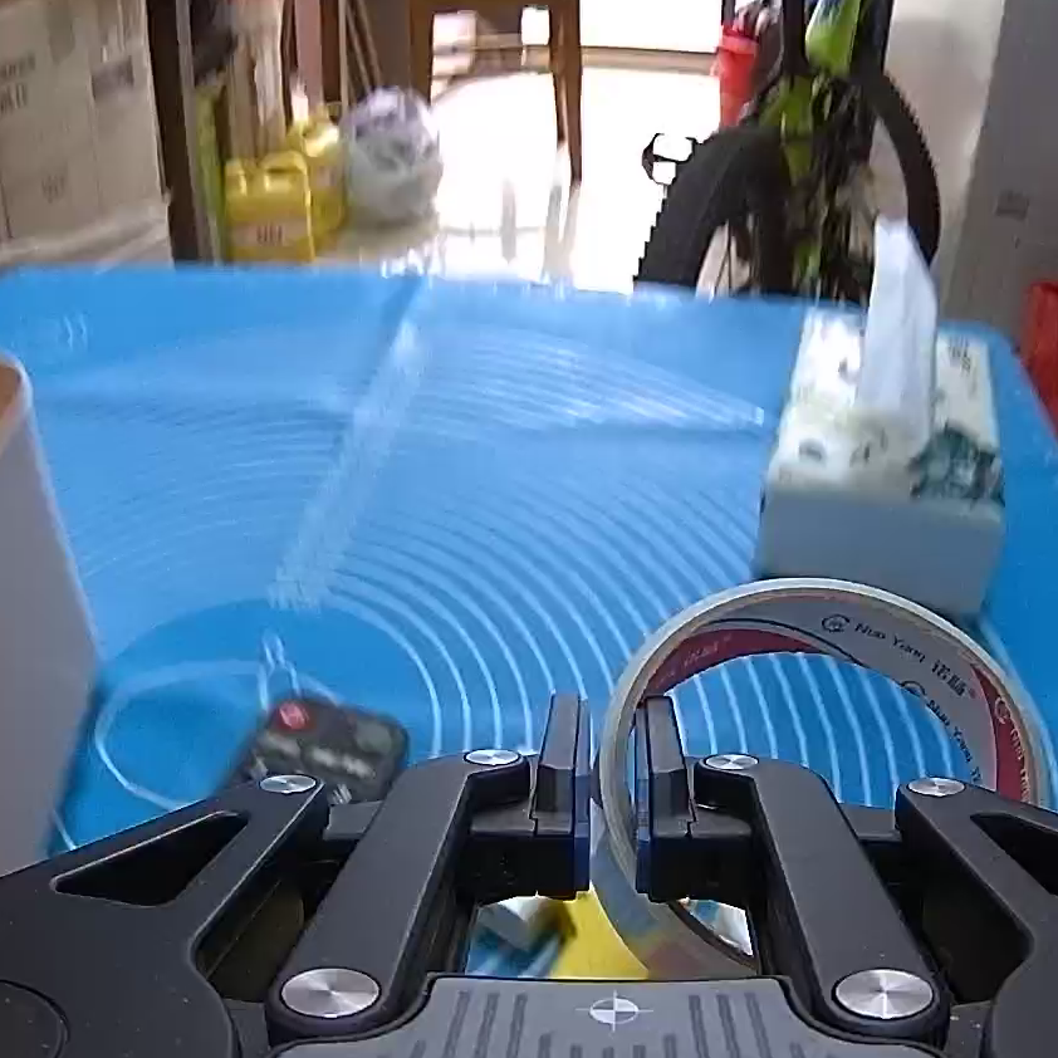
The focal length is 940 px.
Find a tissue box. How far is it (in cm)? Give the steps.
Location: (858, 515)
Edge pixels: (780, 435), (1002, 484)
Apparent span = √((1002 - 780)² + (484 - 435)²) = 227 px
Actual span ≈ 8.5 cm
Distance = focal length × actual span / apparent span = 940 × 8.5 / 227 = 35.2 cm
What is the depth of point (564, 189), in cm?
195.2
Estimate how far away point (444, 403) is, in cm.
44.4
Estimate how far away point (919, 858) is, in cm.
8.3
